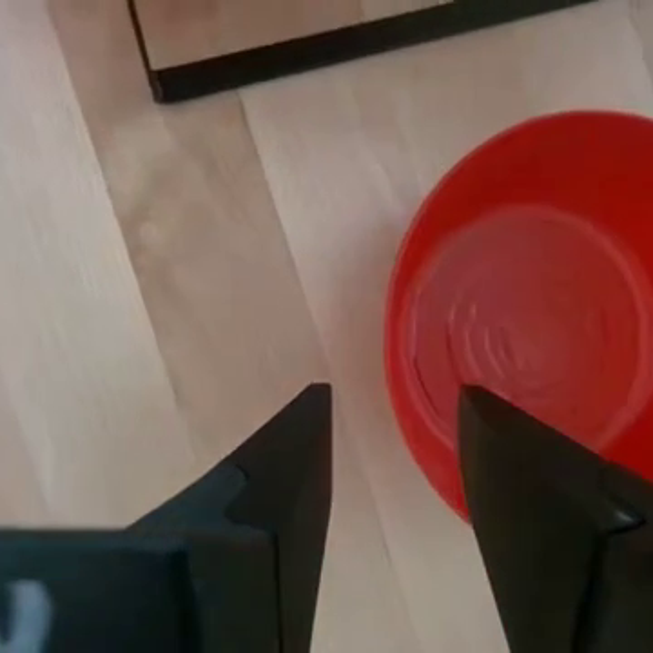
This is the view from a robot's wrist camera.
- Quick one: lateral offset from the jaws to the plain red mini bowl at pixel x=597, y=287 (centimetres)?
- Right 7.8 centimetres
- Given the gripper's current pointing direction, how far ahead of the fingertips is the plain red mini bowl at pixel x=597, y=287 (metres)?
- 0.099 metres
